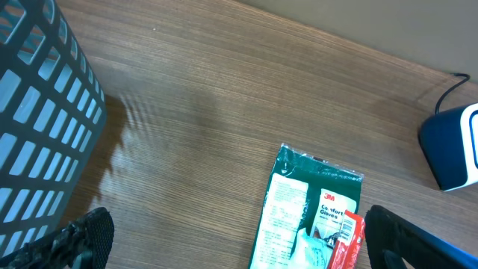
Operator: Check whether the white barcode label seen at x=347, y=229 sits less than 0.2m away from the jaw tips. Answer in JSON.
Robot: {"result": false}
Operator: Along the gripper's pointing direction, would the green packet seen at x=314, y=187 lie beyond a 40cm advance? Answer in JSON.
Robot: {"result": false}
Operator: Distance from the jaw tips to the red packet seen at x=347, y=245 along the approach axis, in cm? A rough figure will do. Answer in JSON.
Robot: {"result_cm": 16}
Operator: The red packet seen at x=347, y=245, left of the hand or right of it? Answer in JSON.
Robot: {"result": "right"}
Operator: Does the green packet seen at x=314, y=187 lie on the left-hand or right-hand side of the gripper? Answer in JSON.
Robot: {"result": "right"}
